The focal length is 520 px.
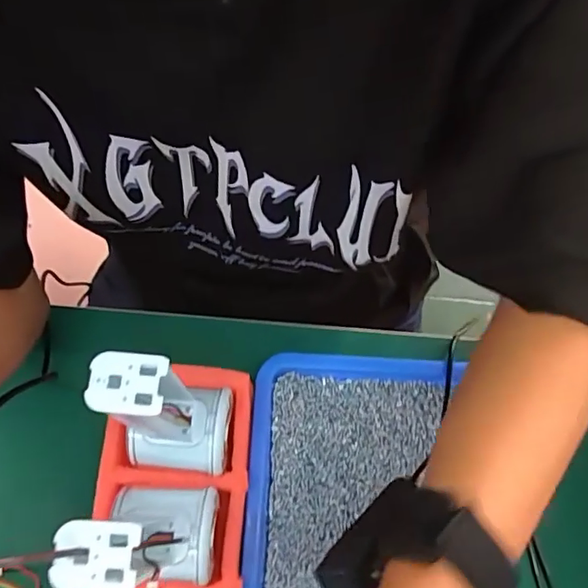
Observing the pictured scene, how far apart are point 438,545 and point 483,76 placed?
0.18 metres

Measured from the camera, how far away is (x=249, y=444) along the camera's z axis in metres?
0.34

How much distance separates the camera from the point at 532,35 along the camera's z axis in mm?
195

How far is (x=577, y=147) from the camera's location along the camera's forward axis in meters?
0.21

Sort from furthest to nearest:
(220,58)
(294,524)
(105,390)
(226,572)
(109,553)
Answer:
(294,524) → (226,572) → (220,58) → (105,390) → (109,553)

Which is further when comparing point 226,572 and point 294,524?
point 294,524

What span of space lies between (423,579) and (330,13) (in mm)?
233

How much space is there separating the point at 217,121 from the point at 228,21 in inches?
2.46

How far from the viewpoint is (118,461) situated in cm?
31.6

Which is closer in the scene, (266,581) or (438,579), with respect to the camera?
(438,579)

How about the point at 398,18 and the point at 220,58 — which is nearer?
the point at 398,18

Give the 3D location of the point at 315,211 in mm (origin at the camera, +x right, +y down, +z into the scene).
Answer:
(13, -49, 329)

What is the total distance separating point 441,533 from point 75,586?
142 mm

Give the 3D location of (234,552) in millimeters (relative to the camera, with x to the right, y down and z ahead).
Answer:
(-37, 161, 304)

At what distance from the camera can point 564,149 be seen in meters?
0.21

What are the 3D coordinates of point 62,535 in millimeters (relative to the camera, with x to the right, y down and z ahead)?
(-89, 94, 190)

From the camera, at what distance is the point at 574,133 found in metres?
0.21

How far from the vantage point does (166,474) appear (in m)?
0.32

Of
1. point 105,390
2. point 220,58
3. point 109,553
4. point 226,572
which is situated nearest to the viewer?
point 109,553

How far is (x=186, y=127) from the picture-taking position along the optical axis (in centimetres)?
30.5

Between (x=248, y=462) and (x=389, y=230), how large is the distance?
0.570 ft

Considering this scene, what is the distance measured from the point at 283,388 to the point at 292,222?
115mm

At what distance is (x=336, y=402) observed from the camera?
0.36 m
